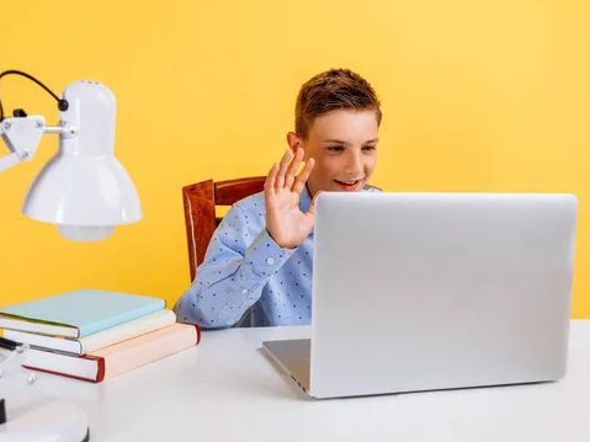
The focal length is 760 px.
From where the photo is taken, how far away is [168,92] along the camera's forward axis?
2127 millimetres

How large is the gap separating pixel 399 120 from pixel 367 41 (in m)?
0.26

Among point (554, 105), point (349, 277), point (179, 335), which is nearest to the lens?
point (349, 277)

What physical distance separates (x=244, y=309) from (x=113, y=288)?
1011 millimetres

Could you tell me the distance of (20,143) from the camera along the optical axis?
0.67m

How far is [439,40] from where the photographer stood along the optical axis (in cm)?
236

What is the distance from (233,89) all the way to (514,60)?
92cm

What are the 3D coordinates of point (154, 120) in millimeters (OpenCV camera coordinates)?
(-393, -283, 2119)

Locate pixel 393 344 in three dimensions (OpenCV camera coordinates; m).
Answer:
(0.12, 0.15, 0.90)

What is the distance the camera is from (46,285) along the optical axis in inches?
83.2

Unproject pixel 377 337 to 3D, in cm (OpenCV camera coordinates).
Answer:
(10, 14, 89)

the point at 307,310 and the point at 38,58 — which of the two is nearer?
the point at 307,310

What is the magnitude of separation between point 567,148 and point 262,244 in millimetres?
1660

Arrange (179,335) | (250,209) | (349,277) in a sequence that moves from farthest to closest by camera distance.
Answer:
(250,209) → (179,335) → (349,277)

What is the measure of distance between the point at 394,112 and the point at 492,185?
1.32 feet

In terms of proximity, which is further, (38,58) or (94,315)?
(38,58)

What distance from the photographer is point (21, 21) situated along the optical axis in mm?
1995

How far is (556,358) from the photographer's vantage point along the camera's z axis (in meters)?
0.99

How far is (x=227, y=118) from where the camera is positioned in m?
2.18

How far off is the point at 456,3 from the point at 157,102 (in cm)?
99

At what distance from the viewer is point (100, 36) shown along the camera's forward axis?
2058 millimetres

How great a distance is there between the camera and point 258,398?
2.95 ft

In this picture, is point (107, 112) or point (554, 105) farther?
point (554, 105)
